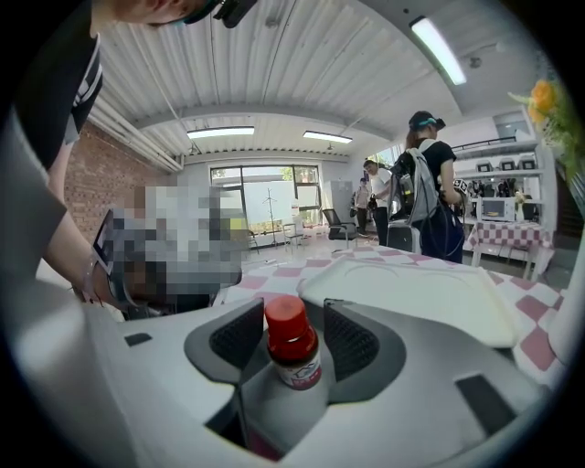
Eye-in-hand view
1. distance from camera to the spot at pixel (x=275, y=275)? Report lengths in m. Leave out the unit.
0.401
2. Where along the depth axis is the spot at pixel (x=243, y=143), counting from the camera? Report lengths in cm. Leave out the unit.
320.7
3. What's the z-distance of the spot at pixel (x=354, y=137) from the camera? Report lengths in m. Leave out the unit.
3.251
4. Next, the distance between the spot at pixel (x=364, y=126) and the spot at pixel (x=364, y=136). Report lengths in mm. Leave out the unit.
697
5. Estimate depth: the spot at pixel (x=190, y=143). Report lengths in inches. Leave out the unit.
101.9
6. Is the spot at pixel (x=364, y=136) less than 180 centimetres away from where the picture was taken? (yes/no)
no
